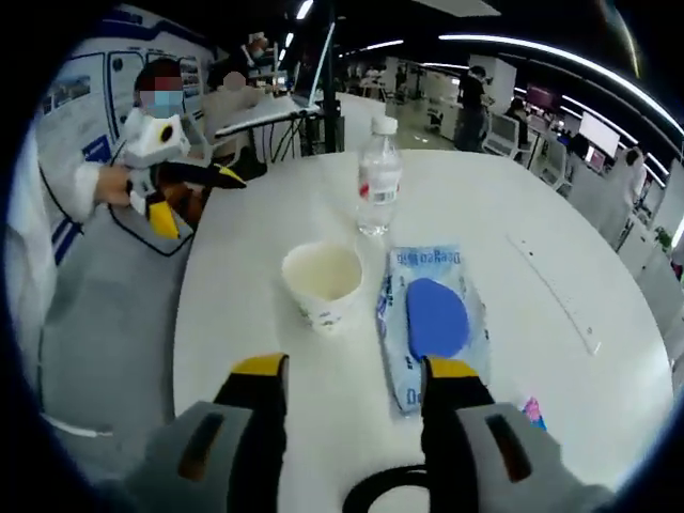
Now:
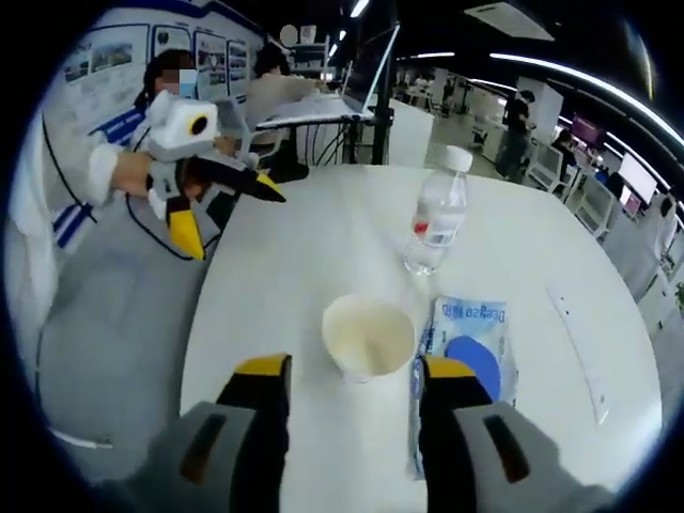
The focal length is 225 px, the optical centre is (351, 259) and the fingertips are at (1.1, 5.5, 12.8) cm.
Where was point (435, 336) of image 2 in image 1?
[393, 281]
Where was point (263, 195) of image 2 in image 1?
[226, 184]
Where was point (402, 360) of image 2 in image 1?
[353, 285]
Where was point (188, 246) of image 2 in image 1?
[166, 229]
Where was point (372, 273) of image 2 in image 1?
[331, 239]
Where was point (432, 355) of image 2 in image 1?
[393, 300]
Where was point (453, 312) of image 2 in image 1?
[408, 260]
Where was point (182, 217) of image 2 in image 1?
[159, 207]
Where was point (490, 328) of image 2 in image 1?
[447, 270]
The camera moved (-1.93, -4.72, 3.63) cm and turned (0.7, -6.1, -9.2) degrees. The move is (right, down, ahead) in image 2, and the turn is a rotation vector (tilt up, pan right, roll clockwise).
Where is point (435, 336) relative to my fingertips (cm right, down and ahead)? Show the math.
Match in image 1: (393, 281)
Lens distortion: too large to triangulate
Depth ≈ 23.0 cm
Right of the camera ≈ 9.5 cm
Down from the camera ≈ 8.6 cm
From the fingertips = (right, down, depth) - fingertips = (9.5, 8.6, 23.0) - (1.1, 5.5, 12.8) = (8.4, 3.1, 10.2) cm
If I closed now, would that point be between the fingertips? no
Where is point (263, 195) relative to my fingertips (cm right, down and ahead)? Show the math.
Match in image 1: (226, 184)
Lens distortion: too large to triangulate
Depth ≈ 25.5 cm
Right of the camera ≈ -10.9 cm
Down from the camera ≈ -8.0 cm
From the fingertips = (right, down, depth) - fingertips = (-10.9, -8.0, 25.5) - (1.1, 5.5, 12.8) = (-12.0, -13.5, 12.7) cm
If I closed now, would that point be between the fingertips? no
